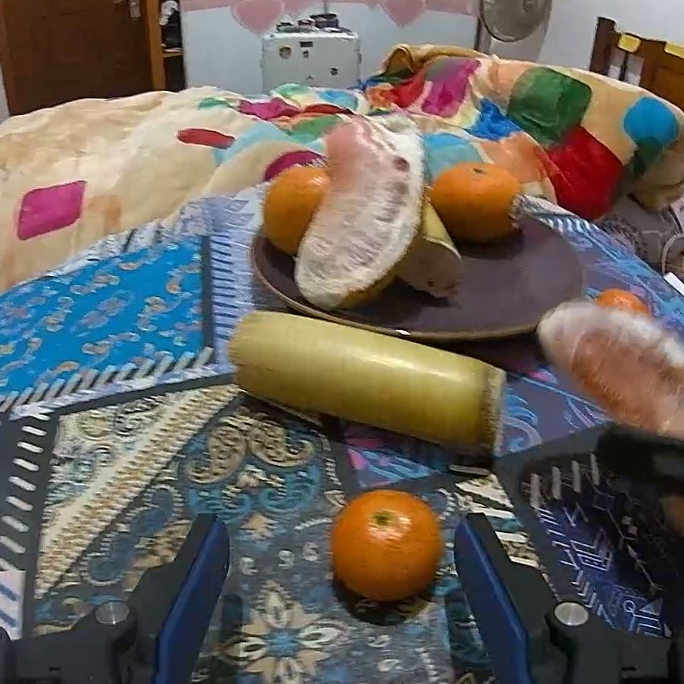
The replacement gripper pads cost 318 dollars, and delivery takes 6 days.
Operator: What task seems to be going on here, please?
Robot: Picking up a small orange fruit
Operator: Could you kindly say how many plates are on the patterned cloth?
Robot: One plate
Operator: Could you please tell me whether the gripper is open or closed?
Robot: The gripper is open.
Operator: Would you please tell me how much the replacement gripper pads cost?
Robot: The replacement gripper pads cost 318 dollars.
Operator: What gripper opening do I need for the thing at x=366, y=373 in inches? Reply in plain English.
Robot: The estimated width of the thing at x=366, y=373 is 1.4 in.
